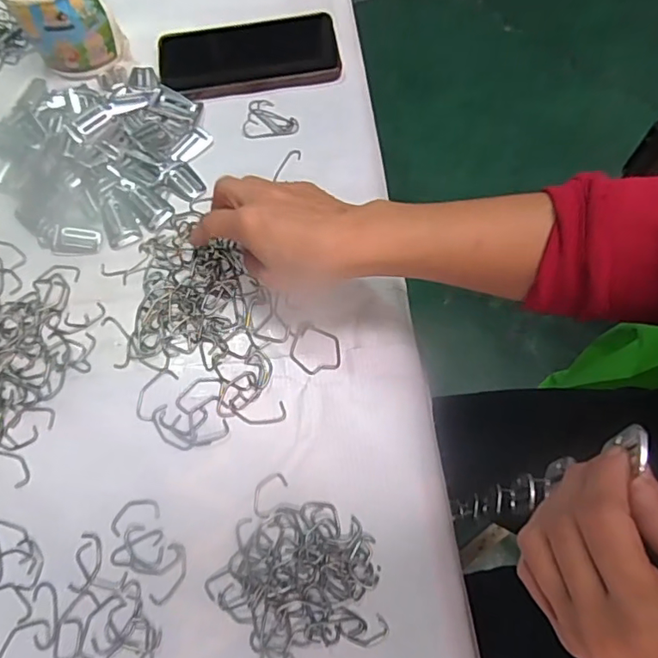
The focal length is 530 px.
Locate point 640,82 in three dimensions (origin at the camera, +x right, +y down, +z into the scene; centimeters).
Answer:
(93.3, -74.0, 171.6)

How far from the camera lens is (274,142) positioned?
483 millimetres

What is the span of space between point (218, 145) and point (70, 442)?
285 millimetres

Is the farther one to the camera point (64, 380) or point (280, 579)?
point (64, 380)

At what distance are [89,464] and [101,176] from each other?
244 millimetres

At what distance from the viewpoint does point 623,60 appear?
1.73m

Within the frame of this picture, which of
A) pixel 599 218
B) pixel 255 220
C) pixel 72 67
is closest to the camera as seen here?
pixel 599 218

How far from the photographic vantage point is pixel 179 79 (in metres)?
0.50

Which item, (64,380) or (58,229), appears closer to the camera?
(64,380)

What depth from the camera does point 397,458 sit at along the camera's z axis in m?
0.37

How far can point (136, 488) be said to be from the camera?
13.93 inches

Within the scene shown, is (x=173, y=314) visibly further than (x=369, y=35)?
No

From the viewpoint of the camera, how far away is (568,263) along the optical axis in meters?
0.31

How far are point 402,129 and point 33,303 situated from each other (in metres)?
1.36

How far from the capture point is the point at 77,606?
32.3 cm

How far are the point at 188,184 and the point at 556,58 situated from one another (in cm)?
166.6

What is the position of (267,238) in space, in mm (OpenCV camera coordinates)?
(-40, -56, 338)

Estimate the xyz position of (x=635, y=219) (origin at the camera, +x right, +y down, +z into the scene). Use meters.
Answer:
(0.162, -0.057, 0.299)

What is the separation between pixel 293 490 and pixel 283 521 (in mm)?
21

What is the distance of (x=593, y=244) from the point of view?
0.31 metres

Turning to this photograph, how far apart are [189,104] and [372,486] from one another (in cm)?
37.4

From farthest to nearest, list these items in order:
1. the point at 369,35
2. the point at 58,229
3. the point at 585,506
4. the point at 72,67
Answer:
the point at 369,35, the point at 72,67, the point at 58,229, the point at 585,506

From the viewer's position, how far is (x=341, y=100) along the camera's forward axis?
1.637ft
